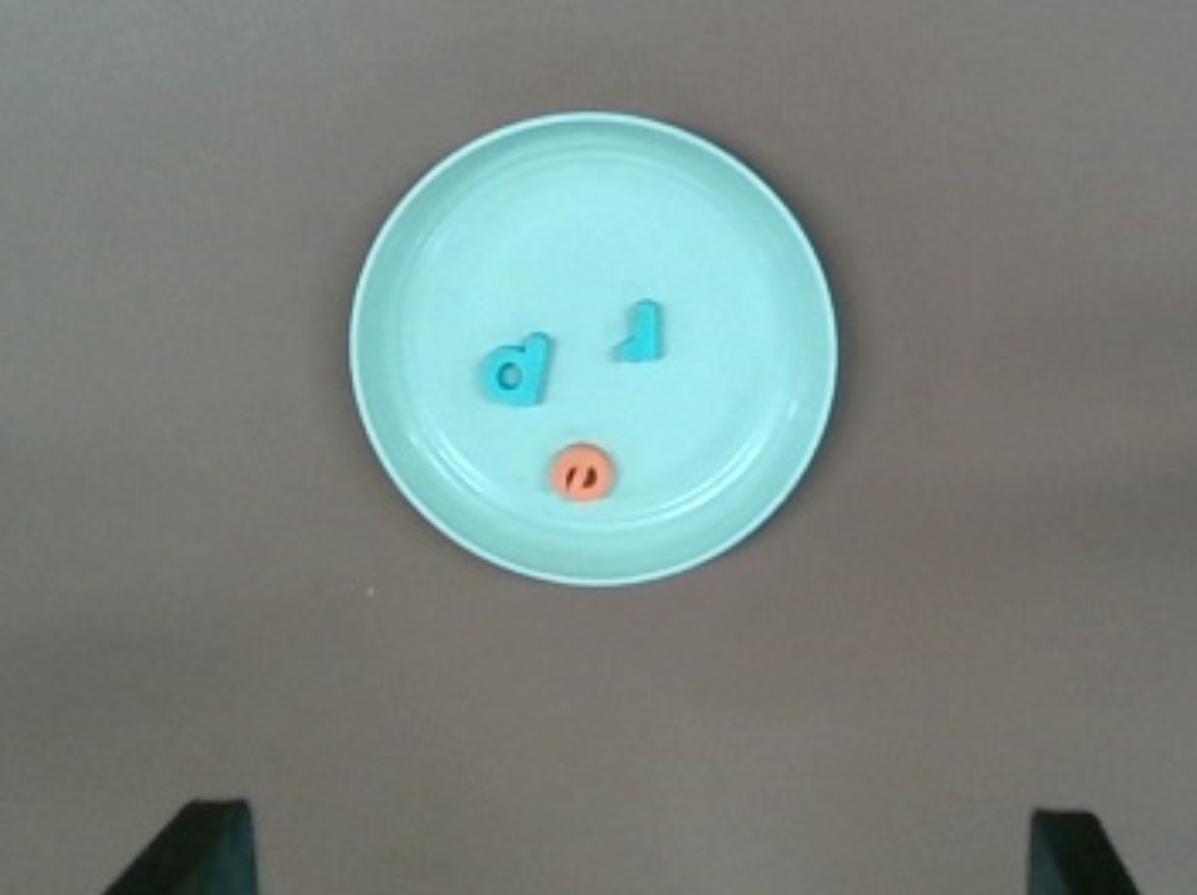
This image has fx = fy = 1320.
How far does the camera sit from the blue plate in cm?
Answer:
55.7cm
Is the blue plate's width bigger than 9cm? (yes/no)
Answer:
yes
